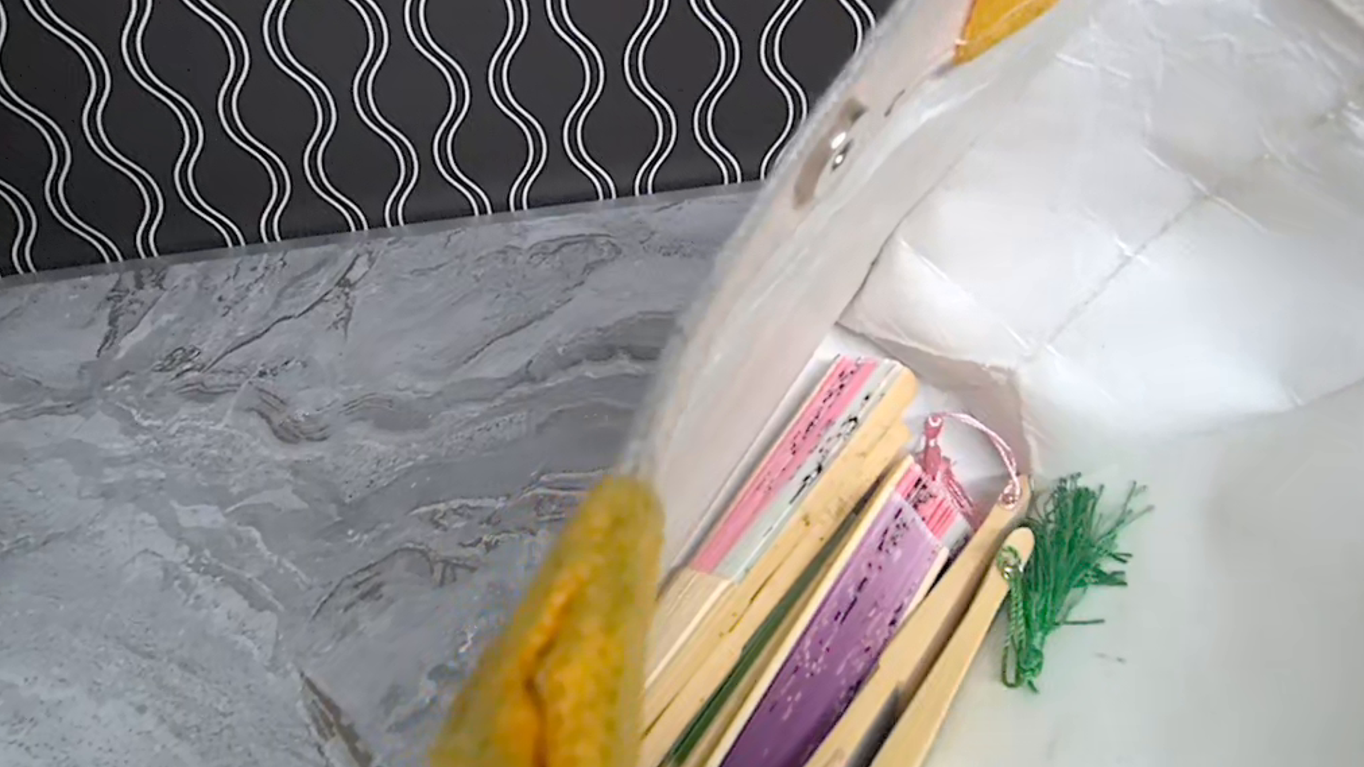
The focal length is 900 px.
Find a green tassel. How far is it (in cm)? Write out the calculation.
Position in the image: (1077, 561)
Endpoints: (1034, 689), (1094, 486)
Apparent size = sqrt((1094 - 1034)^2 + (689 - 486)^2) = 212 px
Physical size ≈ 7.0 cm
Distance = focal length * physical size / apparent size = 900 * 7.0 / 212 = 29.7 cm
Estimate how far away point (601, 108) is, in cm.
54.2
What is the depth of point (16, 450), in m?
0.440
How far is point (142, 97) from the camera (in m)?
0.524
